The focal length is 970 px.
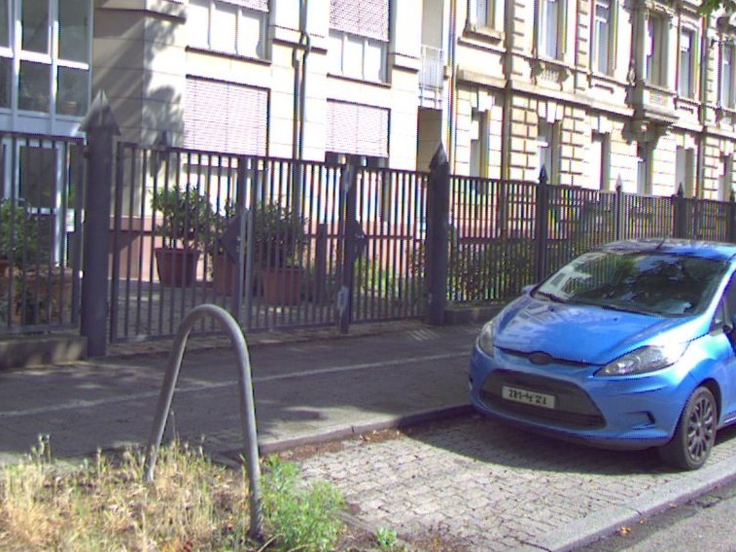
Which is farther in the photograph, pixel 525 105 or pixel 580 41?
pixel 580 41

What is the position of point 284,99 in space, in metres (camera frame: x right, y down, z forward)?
(-1.64, -3.32, 18.68)

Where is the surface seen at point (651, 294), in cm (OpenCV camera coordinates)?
(245, 16, 882)

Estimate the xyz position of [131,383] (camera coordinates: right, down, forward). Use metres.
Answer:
(-1.88, 0.82, 7.55)

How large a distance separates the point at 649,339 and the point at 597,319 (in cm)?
43

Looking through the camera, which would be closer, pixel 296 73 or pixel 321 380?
pixel 321 380

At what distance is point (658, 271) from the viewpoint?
8896 millimetres

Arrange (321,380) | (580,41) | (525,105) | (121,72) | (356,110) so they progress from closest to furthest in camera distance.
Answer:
(321,380) → (121,72) → (356,110) → (525,105) → (580,41)

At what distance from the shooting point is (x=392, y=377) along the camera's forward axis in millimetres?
8541

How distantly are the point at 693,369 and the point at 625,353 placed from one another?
44 cm

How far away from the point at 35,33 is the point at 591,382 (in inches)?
595

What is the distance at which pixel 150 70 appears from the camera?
53.0ft

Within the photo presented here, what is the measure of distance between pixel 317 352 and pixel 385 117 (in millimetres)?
12158

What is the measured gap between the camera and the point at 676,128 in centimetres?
3268

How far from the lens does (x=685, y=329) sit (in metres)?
6.78

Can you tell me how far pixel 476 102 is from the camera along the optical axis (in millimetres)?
23877

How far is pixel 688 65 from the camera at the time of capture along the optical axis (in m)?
34.1

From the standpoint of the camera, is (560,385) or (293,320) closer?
(560,385)

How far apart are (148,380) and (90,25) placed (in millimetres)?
9964

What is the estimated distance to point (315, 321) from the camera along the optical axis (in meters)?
11.1

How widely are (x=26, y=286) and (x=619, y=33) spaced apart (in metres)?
24.2

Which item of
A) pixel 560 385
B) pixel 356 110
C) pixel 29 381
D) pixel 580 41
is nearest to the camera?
pixel 560 385

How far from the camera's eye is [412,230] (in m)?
12.5
